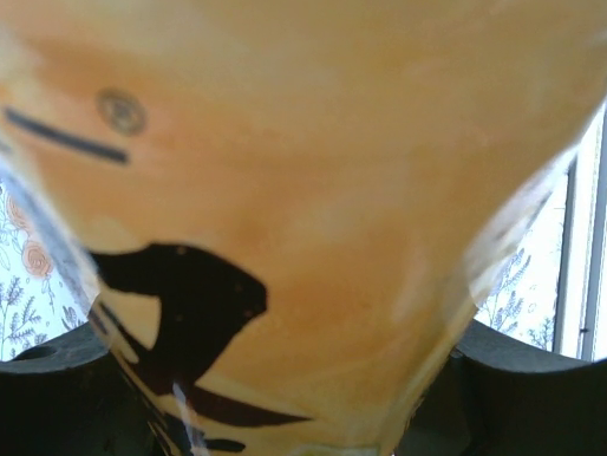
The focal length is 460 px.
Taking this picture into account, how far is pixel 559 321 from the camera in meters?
0.30

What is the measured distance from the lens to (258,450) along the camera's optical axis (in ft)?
0.23

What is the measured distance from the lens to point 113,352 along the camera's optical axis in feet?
0.23

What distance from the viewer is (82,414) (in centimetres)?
6.1

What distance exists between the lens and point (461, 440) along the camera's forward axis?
0.07m

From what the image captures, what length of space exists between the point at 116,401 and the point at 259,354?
28 millimetres

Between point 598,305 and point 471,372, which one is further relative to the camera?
point 598,305

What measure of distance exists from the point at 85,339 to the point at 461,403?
6.1 centimetres

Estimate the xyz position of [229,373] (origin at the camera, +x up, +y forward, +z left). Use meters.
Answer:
(-0.019, 0.060, 0.010)

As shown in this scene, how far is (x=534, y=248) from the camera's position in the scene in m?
0.30

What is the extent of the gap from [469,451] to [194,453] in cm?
4.2

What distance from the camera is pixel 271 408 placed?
0.06m

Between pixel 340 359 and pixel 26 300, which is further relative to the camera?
pixel 26 300

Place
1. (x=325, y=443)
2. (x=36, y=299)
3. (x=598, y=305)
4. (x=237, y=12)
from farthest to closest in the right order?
(x=36, y=299) → (x=598, y=305) → (x=325, y=443) → (x=237, y=12)

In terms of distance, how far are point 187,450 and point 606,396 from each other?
5.9cm

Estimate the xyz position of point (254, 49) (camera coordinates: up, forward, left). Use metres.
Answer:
(0.019, 0.048, 0.005)

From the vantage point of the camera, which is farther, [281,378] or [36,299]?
[36,299]

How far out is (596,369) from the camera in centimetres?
4.4

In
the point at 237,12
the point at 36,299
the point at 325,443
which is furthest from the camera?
the point at 36,299

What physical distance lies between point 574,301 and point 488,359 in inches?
10.84

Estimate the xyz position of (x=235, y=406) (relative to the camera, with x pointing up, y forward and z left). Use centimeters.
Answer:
(-2.5, 6.4, 0.9)

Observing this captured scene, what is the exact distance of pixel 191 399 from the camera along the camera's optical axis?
0.210 feet

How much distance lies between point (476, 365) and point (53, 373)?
55 millimetres
